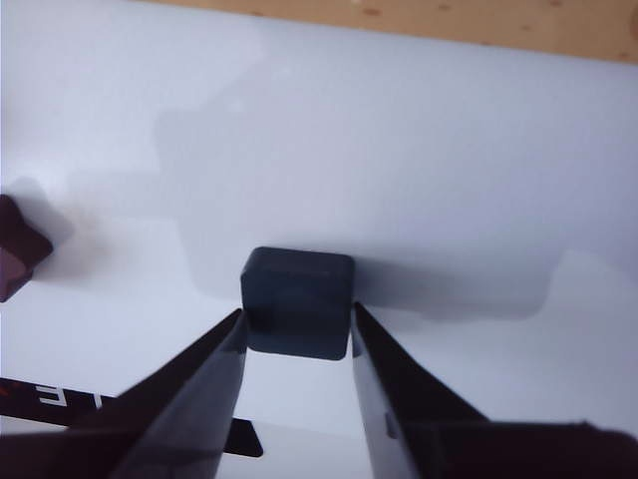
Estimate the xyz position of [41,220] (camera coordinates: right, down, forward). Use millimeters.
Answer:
(-83, -5, 134)

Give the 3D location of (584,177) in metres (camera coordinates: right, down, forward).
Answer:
(0.064, -0.015, 0.113)

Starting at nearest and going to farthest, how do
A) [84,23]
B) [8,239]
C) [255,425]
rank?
[84,23] < [8,239] < [255,425]

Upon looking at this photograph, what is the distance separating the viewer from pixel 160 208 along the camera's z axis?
128mm

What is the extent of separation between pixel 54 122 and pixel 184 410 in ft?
0.281

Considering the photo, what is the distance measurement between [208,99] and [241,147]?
0.014 meters

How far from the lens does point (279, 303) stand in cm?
12.0

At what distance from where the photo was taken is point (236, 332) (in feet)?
0.357

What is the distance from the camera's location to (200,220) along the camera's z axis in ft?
0.422

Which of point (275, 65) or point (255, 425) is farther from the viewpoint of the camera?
point (255, 425)

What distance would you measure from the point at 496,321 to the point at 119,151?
4.63 inches

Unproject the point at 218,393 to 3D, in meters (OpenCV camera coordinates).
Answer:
(-0.022, 0.033, 0.096)

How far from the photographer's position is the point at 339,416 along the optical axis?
16.5 centimetres

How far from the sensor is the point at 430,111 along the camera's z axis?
0.108 m

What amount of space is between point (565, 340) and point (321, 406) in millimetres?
84

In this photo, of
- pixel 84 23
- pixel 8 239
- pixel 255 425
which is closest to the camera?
pixel 84 23

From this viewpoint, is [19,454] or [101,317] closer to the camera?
[19,454]

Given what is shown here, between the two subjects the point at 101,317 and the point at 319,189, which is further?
the point at 101,317

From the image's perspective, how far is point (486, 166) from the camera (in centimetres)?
11.3

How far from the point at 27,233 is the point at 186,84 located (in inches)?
2.70

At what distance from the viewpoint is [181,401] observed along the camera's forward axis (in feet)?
0.247

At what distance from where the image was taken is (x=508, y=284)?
0.426ft
